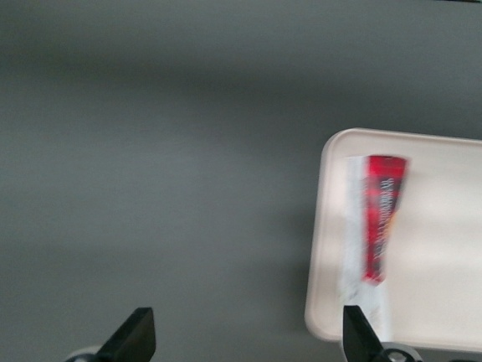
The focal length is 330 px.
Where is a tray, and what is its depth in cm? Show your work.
Pixel: (468, 251)
Opposite edges: (419, 345), (435, 136)
Size in the image = sqrt((435 - 419)^2 + (345 - 136)^2) = 210 px
Physical size ≈ 27.3 cm
Depth = focal length * physical size / size in the image = 330 * 27.3 / 210 = 42.9 cm
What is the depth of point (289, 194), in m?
0.41
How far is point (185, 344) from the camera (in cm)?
43.6
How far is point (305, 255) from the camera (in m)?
0.42
